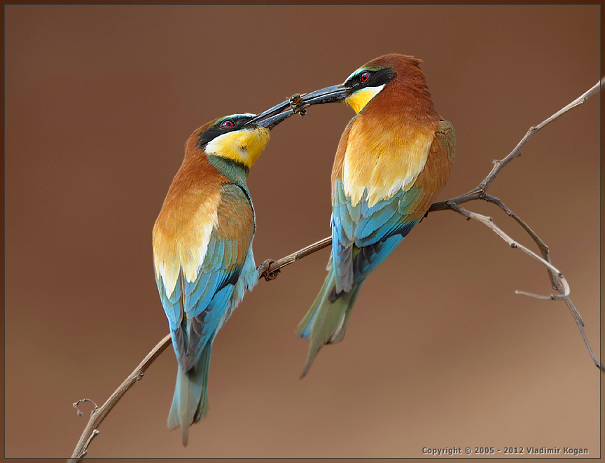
the bee-eater bird at pixel (206, 248) to the thin twig at pixel (326, 243) dist:
8.6 cm
sensor-to-point at (360, 168) distance:
54.9 cm
d(the point at (407, 107), the point at (360, 168)):
6.1 cm
range to the thin twig at pixel (326, 243):
55.2 cm
sensor-to-bee-eater bird at pixel (206, 248) distance:
57.4 cm
depth of the point at (358, 144):
55.6 cm
camera-to-point at (407, 107) distance:
57.4 cm
